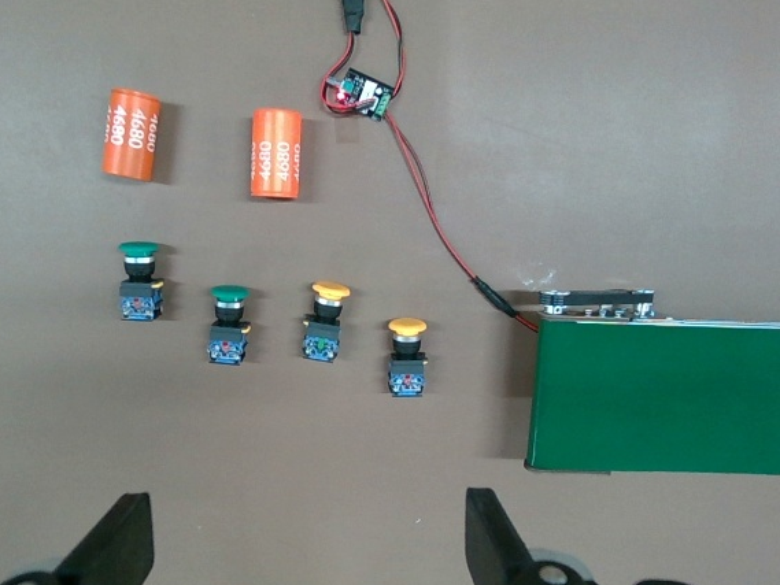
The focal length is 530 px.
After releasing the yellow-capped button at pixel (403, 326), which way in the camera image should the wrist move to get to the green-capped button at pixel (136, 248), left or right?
left
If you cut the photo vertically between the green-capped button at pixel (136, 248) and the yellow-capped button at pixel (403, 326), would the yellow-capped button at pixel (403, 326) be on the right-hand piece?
yes
